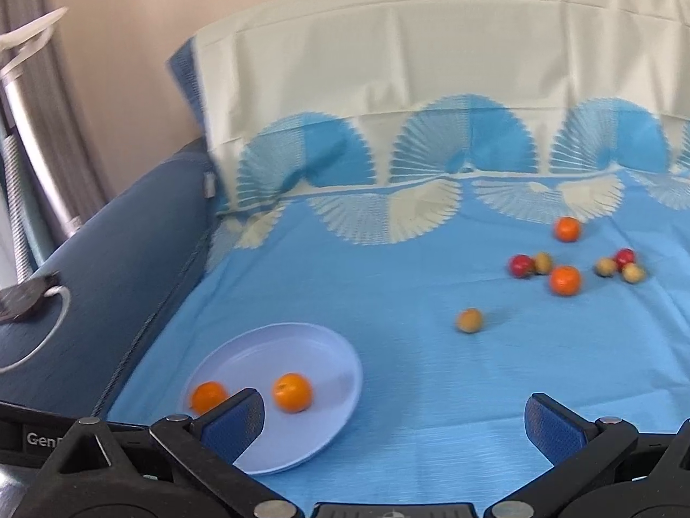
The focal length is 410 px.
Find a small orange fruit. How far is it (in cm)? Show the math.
Position in the image: (292, 391)
Opposite edges: (272, 393), (312, 393)
Apparent size = 312 − 272 = 40 px
Actual size ≈ 3.8 cm
Distance from the camera = focal length × actual size ÷ apparent size = 410 × 3.8 ÷ 40 = 39.0 cm
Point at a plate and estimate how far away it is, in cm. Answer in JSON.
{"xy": [257, 357], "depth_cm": 42.9}
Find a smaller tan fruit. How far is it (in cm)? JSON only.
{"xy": [469, 320], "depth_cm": 42.4}
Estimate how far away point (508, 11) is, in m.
0.562
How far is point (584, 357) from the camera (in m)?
0.374
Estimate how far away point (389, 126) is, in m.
0.655
